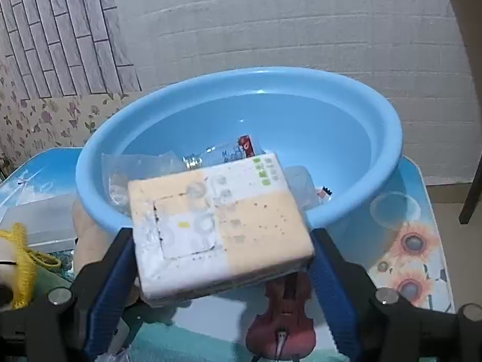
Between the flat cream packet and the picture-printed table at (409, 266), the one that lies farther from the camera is the picture-printed table.
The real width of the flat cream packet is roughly 6 cm.
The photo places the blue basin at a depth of 35 cm.
